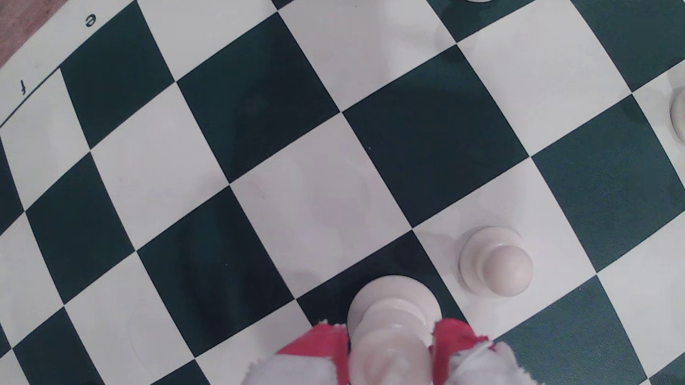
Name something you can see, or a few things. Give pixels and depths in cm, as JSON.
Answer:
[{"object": "cream pawn", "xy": [497, 263], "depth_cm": 12.2}]

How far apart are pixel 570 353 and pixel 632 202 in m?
0.046

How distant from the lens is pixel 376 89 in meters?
0.156

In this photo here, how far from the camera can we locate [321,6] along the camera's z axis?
160mm

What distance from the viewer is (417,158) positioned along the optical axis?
15.4 centimetres

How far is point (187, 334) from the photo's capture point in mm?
162

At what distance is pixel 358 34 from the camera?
15.8 centimetres

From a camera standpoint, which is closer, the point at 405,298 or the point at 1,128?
the point at 405,298

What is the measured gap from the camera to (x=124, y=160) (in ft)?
0.550

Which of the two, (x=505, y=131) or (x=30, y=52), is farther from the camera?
(x=30, y=52)

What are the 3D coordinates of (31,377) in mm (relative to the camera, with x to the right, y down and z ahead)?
(-116, 65, 172)

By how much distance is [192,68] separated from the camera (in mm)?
165

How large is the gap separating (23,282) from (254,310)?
91mm

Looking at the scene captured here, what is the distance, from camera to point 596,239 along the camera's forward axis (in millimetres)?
145

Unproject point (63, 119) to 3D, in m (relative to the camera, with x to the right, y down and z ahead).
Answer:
(-0.095, -0.026, 0.173)

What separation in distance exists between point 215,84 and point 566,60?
0.100 meters

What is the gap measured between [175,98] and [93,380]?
0.315ft
